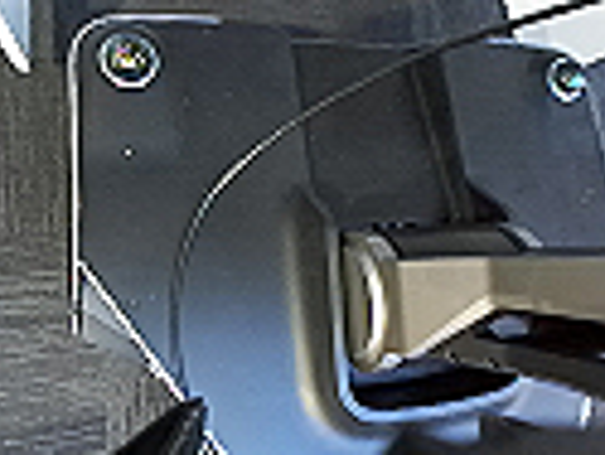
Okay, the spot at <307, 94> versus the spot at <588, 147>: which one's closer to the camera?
the spot at <307, 94>

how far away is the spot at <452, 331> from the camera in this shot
approx. 30.0 cm

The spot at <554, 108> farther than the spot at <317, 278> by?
approx. 18.7 cm

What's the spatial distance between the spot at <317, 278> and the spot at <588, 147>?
approx. 43.0 cm

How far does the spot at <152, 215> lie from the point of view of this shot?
approx. 38.6 cm

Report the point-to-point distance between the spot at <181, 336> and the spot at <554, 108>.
approx. 54.1 cm

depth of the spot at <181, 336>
approx. 37.2 cm

